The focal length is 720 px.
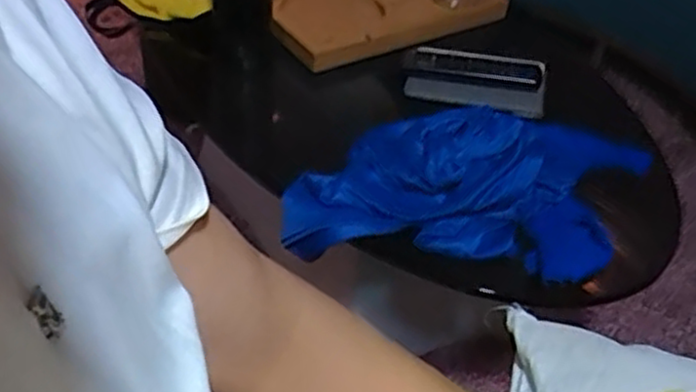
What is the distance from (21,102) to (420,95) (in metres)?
0.80

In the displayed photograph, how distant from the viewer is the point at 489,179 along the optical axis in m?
0.78

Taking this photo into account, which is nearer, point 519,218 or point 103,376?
point 103,376

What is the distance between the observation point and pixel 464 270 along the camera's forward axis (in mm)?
744

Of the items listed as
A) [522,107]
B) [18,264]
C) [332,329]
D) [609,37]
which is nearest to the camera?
[18,264]

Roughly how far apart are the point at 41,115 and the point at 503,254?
596mm

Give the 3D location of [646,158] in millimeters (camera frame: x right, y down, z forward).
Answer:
(355, -45, 859)

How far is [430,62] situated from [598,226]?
1.109 feet

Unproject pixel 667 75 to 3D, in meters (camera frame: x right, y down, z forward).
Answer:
(0.685, -0.258, 1.551)

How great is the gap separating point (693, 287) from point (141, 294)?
55.33 inches

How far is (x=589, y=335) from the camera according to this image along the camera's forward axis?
54.4 centimetres

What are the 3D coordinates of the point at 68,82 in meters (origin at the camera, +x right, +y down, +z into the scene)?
(-0.089, -0.036, 0.230)

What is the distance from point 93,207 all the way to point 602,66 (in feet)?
5.12

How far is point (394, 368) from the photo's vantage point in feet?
1.27

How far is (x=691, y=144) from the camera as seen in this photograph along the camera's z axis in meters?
1.55

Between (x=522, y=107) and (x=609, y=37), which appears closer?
(x=522, y=107)

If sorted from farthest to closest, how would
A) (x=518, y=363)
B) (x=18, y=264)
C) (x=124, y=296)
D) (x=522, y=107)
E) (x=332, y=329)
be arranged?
(x=522, y=107), (x=518, y=363), (x=332, y=329), (x=124, y=296), (x=18, y=264)

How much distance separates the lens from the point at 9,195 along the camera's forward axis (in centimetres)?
19.4

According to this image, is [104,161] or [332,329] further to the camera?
[332,329]

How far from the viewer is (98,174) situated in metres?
0.23

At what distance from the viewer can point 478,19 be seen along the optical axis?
1132 millimetres

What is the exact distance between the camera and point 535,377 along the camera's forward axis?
52.1cm

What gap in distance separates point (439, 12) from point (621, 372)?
0.78 metres
